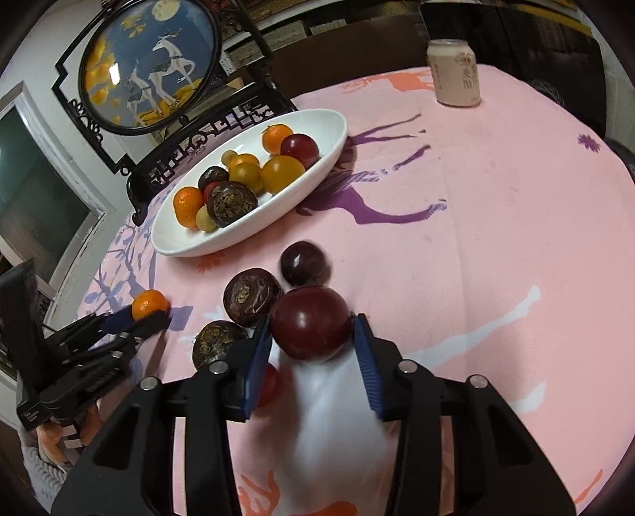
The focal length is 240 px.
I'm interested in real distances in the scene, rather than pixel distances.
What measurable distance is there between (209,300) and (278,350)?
8.4 cm

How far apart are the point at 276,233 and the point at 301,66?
40.74 inches

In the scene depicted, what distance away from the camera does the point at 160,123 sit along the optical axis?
344 millimetres

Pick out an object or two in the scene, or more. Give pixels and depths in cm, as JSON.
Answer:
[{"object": "bench", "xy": [516, 222], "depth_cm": 11.6}, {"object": "large dark-red plum", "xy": [311, 324], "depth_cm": 10.5}]

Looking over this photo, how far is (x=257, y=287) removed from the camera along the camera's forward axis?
149 mm

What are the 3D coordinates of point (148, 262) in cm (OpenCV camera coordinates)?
(-22.1, 0.5, 27.2)

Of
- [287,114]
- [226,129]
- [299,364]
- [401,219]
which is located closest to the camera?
[299,364]

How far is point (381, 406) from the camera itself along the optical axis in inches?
2.52

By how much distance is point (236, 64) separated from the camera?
34.57 inches

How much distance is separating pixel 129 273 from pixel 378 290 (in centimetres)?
35.3

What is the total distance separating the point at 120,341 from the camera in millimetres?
130

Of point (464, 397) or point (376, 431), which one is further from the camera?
point (376, 431)

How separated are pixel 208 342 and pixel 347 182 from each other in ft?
0.546

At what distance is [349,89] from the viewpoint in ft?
1.278

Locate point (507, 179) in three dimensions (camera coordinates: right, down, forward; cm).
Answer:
(14.9, -6.1, 13.7)

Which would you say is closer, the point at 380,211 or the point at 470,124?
the point at 380,211

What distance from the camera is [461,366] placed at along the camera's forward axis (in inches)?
3.63

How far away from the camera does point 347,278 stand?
150mm
